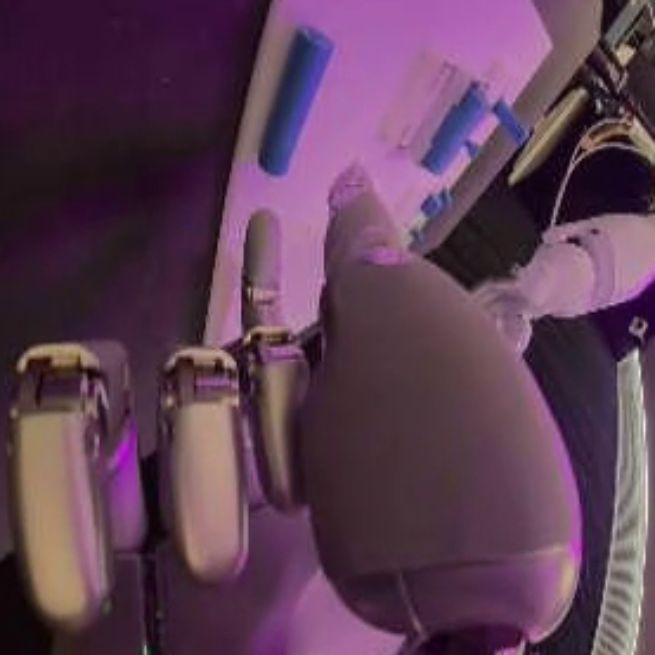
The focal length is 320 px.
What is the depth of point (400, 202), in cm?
31.8
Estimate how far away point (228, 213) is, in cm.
15.8
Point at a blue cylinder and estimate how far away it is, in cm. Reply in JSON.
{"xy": [308, 55], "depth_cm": 9.7}
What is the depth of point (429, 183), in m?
0.328
